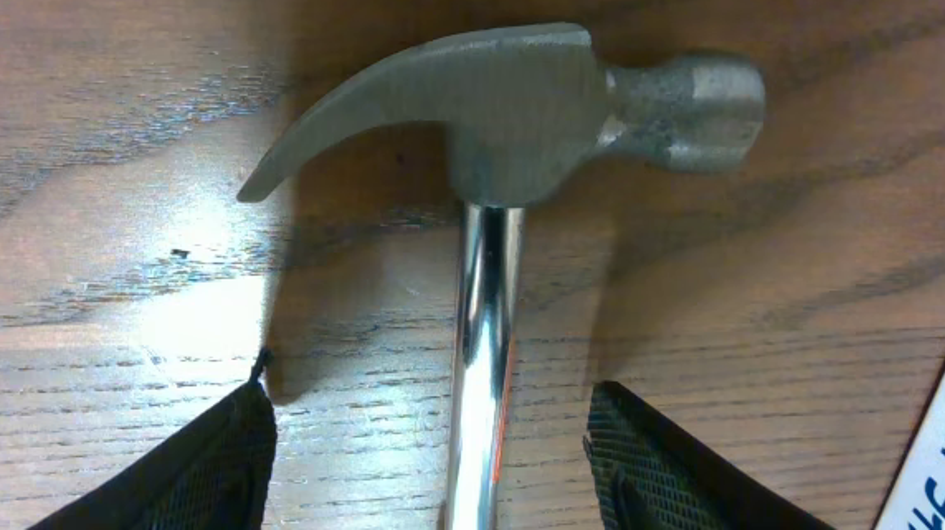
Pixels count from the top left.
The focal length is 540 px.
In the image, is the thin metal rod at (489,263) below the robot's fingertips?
No.
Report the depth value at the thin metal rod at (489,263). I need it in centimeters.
Relative to the camera, the thin metal rod sits at a depth of 8.3 cm.
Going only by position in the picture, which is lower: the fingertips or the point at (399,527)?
In the picture, the point at (399,527) appears lower than the fingertips.
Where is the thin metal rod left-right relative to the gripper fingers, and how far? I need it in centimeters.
The arm's lateral step to align the jaws with the thin metal rod is 1.0 cm to the right.
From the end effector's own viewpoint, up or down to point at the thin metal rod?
To line up on the thin metal rod, the camera view shows the gripper should go up.
